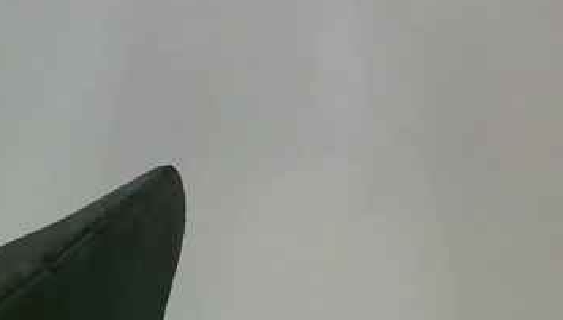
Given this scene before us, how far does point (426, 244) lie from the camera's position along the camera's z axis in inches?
15.13

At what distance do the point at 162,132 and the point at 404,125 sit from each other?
0.467 ft

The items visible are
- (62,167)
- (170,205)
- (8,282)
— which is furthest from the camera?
(62,167)

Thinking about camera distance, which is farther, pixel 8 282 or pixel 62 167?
pixel 62 167

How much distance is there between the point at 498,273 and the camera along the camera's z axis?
37.8cm

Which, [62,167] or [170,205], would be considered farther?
[62,167]

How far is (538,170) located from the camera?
39.6 centimetres

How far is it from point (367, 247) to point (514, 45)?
16.4cm

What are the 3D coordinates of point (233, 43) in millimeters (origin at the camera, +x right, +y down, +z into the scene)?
(-28, -73, 427)

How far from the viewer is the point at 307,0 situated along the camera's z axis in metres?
0.435

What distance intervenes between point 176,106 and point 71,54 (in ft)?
0.236

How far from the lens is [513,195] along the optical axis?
0.391 m

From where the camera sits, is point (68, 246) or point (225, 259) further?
point (225, 259)

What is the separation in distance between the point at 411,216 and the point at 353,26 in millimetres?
128

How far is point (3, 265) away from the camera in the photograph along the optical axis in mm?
99

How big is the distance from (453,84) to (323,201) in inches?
4.35

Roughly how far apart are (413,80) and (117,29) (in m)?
0.185

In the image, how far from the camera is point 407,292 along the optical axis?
1.235 feet

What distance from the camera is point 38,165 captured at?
40.6 cm

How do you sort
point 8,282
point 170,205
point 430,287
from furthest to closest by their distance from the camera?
point 430,287, point 170,205, point 8,282

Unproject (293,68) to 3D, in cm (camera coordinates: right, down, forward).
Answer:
(0.9, -5.6, 42.0)

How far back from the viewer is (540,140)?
0.401 meters

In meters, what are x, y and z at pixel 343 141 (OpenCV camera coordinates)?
(0.038, -0.011, 0.405)
